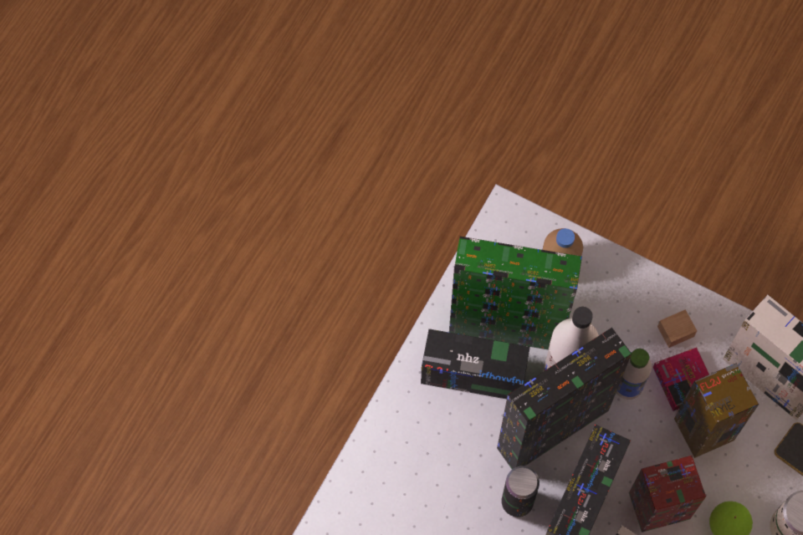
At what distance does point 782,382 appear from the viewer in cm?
270.5

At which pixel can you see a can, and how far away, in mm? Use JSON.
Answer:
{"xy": [520, 491], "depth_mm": 2595}

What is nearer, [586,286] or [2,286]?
[586,286]

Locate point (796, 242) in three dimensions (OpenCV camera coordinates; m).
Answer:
(0.913, -0.057, 3.828)

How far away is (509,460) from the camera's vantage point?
107.04 inches

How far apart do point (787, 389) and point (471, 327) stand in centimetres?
52.9

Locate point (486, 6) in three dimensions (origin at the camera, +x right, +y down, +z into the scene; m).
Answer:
(0.208, -0.641, 4.060)

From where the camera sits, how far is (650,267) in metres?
2.879

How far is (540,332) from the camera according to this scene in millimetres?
2749

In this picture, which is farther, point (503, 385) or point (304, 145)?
point (304, 145)

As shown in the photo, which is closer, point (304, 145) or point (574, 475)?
point (574, 475)

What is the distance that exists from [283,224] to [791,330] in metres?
1.523

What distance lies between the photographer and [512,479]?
102.45 inches

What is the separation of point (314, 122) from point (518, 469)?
1540mm

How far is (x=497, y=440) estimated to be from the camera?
2.764 meters

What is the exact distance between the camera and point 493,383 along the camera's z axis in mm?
2724

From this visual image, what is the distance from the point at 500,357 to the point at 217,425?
3.690 feet

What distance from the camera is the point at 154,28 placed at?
13.244ft
